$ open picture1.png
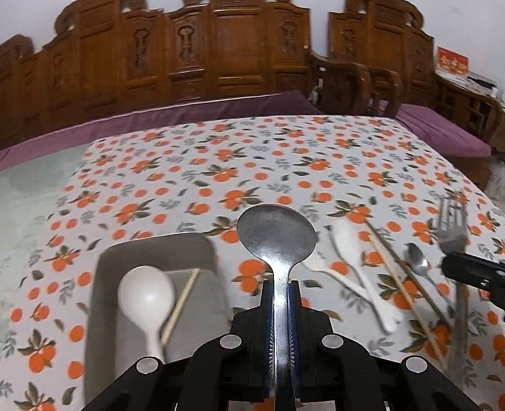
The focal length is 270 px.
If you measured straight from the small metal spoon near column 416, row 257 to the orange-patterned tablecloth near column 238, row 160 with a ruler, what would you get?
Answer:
13.1 in
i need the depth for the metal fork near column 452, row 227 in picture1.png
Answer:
6.1 in
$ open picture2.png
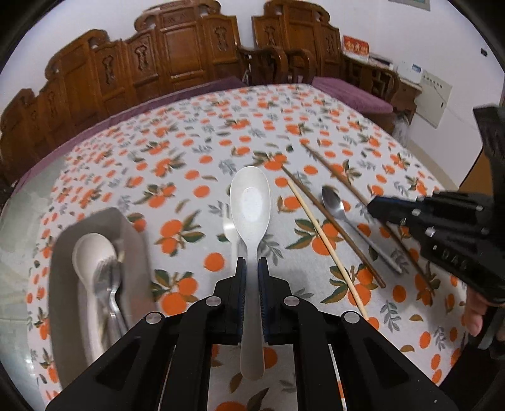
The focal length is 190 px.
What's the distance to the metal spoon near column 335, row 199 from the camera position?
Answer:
8.7 in
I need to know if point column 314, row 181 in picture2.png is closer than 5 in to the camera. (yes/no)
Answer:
No
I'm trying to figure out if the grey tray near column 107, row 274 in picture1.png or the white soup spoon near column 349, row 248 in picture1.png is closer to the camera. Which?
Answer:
The grey tray
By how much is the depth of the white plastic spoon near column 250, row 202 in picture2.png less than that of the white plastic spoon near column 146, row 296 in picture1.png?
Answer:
3.2 in
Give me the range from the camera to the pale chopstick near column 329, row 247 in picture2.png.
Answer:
7.6 in
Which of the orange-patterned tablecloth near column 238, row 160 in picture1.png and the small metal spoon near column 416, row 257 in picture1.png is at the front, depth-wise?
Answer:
The small metal spoon
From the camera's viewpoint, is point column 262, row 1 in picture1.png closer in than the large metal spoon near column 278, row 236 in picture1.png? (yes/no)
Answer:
No
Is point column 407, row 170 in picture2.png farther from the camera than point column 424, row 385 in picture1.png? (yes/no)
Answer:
Yes
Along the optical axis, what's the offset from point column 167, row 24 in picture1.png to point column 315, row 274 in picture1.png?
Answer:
-29.0 in
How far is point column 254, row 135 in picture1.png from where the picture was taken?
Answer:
22.4 in
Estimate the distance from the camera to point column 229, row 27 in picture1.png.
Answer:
42.0 in
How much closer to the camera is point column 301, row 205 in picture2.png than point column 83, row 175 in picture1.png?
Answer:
9.3 in
